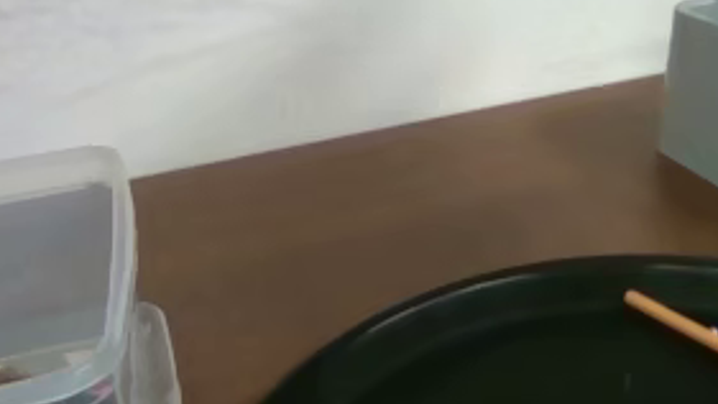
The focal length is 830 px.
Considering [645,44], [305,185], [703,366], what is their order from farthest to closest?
[645,44] → [305,185] → [703,366]

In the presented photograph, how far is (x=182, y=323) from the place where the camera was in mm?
455

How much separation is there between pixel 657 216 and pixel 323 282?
0.694ft

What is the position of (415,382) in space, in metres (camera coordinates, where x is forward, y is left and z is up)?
(0.382, -0.027, -0.083)

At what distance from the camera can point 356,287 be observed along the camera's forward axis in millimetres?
467

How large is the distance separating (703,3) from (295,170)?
1.015 feet

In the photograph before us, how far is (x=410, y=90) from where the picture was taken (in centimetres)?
66.0

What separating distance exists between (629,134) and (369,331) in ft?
1.048

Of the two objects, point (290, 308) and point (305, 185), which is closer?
point (290, 308)

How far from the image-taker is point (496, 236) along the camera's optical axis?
50.2 centimetres

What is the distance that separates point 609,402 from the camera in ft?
1.171

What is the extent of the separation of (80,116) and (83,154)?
0.712 feet

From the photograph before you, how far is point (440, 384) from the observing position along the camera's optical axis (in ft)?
1.247

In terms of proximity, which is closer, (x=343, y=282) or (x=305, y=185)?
(x=343, y=282)

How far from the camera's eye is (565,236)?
494mm

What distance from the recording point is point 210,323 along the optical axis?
1.482 ft

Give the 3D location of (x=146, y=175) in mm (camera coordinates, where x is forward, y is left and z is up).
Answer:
(628, 153, 19)

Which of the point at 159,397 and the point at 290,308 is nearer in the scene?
the point at 159,397

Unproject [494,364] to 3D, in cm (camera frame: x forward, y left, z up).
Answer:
(38.8, -6.5, -7.7)

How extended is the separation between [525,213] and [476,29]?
0.197 meters

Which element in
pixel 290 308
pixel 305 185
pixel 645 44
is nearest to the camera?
pixel 290 308

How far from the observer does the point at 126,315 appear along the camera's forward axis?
0.283m

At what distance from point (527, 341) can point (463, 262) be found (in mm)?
90
